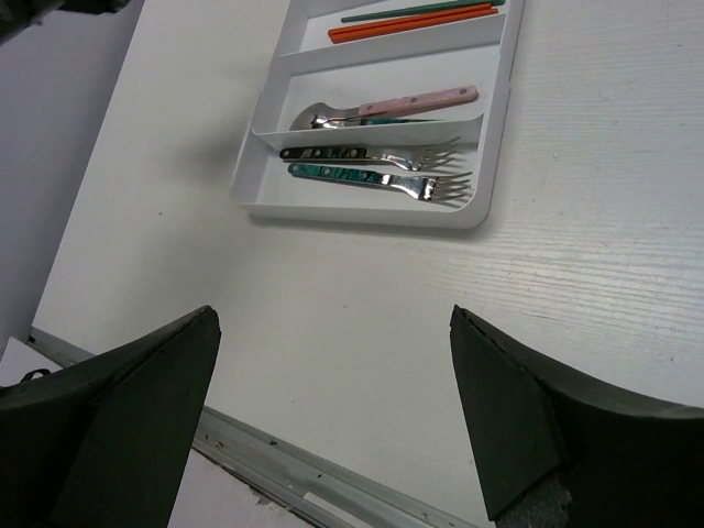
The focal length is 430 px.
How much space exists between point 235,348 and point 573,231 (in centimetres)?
34.0

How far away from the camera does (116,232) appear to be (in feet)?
2.092

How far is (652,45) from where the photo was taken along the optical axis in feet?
1.061

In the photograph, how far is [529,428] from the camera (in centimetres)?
8.4

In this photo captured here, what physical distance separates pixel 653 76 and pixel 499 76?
110 mm

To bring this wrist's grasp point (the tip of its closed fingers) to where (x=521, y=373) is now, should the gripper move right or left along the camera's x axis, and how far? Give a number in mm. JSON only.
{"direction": "right", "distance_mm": 42}

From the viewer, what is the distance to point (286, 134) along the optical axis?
460mm

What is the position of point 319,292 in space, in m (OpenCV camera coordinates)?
(-0.032, 0.021, 0.423)

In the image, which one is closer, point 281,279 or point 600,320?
point 600,320

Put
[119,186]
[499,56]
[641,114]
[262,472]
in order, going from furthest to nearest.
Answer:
[119,186], [262,472], [499,56], [641,114]

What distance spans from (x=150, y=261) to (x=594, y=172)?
0.523 metres

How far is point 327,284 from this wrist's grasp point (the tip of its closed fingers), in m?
0.271

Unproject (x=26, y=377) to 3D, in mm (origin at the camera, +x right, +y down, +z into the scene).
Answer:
(-496, 163, 649)

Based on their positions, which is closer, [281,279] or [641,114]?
[641,114]

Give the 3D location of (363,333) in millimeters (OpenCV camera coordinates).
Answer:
(10, 57, 387)

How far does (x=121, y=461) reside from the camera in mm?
87

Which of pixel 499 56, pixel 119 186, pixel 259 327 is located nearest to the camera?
pixel 499 56

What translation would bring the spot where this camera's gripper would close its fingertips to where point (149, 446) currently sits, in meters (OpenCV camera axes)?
(-0.040, 0.024, -0.051)

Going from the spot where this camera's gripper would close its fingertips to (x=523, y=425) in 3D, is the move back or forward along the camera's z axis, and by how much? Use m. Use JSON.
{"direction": "back", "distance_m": 0.062}

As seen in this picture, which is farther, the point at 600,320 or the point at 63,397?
the point at 600,320

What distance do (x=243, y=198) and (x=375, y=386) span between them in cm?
25.2

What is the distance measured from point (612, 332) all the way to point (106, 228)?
26.46 inches

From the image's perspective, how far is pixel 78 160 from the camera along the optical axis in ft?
2.514

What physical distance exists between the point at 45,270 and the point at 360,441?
0.683 m

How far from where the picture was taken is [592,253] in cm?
30.9

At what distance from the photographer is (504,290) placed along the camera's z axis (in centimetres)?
33.4

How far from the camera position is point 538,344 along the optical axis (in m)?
0.312
